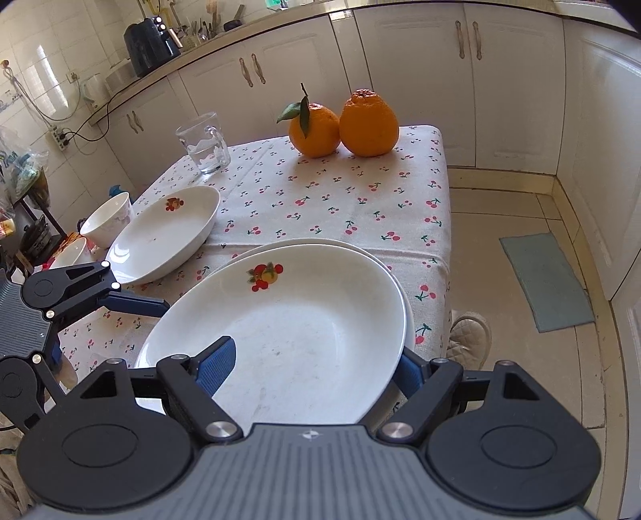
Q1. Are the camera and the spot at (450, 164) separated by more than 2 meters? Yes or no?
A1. No

